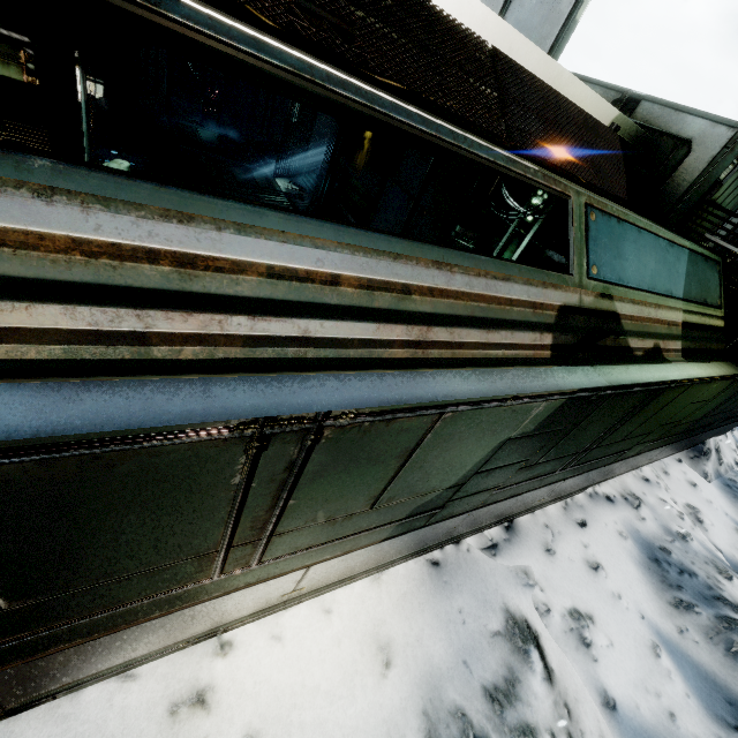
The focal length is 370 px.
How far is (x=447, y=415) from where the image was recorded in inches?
75.0

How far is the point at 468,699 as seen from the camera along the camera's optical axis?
3479mm

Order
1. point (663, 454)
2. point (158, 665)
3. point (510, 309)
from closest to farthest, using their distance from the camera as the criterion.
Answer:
1. point (510, 309)
2. point (158, 665)
3. point (663, 454)

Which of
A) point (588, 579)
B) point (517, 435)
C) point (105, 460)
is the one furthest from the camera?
point (588, 579)

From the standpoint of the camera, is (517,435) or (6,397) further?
(517,435)

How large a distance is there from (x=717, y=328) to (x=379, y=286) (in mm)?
5208

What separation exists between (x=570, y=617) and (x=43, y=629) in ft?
17.2

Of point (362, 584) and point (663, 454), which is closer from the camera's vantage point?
point (362, 584)

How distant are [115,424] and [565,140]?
487cm

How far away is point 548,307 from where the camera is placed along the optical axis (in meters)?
2.58

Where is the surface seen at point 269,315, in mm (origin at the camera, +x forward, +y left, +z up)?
(1490, 403, 217)

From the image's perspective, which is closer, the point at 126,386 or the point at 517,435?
the point at 126,386

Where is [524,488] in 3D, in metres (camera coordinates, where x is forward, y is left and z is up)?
(4.03, -1.69, -1.30)

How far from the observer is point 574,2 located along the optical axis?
6.31 m

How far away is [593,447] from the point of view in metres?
4.04

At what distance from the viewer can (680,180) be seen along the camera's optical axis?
203 inches

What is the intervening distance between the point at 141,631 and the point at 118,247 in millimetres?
2357

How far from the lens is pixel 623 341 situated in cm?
321

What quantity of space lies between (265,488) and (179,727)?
2.46 metres

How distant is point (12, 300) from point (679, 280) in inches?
209

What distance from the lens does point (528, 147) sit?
11.6 feet

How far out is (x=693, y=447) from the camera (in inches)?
353

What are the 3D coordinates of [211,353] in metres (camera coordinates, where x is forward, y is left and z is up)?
(1.37, 0.58, 0.06)
